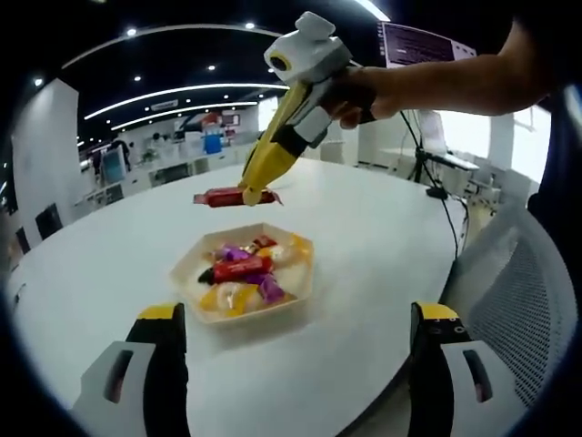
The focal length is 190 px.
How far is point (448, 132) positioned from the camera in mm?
2807

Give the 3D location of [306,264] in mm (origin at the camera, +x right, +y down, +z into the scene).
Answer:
(13, 66, 288)

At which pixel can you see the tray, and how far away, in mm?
(300, 284), 253 mm

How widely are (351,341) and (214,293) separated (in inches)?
6.89

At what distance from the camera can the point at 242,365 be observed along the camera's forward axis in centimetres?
14.8

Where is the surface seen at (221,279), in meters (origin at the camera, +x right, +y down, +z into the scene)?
(-0.102, 0.078, 0.237)

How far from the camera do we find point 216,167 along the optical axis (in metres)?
2.292

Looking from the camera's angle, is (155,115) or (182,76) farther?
(155,115)

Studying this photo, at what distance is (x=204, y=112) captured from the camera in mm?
4964

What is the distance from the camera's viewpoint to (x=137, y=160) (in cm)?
377.8

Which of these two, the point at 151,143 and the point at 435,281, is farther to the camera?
the point at 151,143

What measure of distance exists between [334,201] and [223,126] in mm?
5573

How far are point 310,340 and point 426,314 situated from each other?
13.8 cm

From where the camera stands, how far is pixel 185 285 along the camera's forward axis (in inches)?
9.22

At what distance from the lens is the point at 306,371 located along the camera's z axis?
0.472ft

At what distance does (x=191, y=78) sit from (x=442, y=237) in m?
5.506

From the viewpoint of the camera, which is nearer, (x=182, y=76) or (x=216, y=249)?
(x=216, y=249)

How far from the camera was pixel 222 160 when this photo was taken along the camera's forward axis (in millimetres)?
2319

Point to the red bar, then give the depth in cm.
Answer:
(223, 197), 18.1 cm
